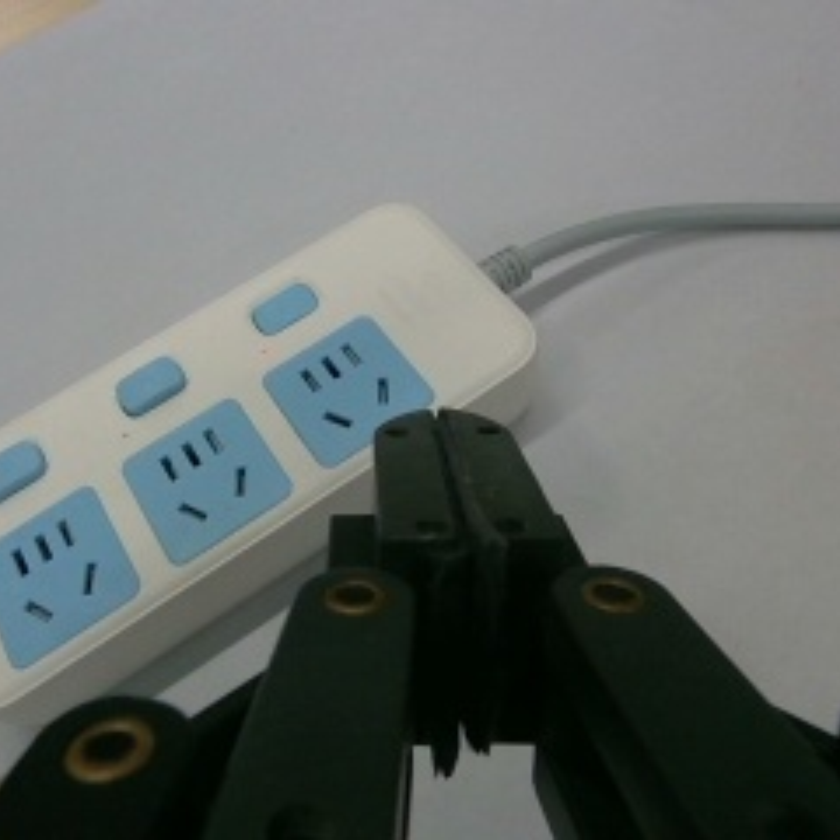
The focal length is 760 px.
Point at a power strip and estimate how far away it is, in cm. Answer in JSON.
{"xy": [134, 505], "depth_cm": 18.8}
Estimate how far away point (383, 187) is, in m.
0.272
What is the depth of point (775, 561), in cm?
19.4
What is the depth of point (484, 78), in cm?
29.5
